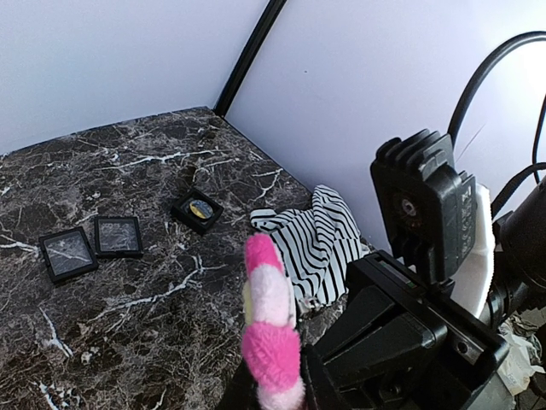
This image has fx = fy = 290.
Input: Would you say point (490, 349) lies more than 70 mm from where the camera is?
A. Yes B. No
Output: A.
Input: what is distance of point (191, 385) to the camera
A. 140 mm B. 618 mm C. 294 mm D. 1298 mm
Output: C.
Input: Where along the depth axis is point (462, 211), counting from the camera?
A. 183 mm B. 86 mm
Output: B.
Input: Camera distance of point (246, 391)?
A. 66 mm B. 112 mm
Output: A.
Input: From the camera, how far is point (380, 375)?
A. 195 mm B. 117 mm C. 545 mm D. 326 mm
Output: B.
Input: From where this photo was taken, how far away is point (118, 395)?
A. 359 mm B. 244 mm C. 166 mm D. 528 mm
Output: B.
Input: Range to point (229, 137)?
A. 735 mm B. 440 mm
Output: A.
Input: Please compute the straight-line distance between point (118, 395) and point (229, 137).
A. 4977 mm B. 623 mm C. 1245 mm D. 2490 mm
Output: B.
